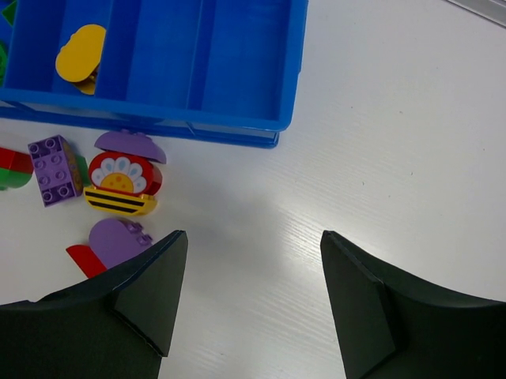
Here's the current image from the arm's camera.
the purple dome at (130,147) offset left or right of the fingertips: 11.9 cm left
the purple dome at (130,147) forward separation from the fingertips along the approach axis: 15.0 cm
